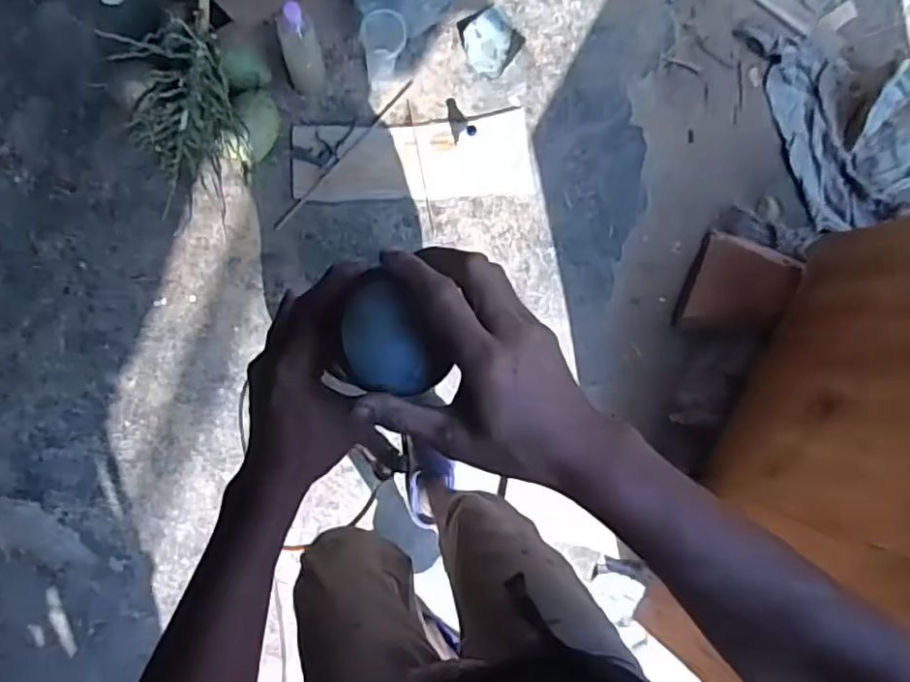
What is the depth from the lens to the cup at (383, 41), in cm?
131.1
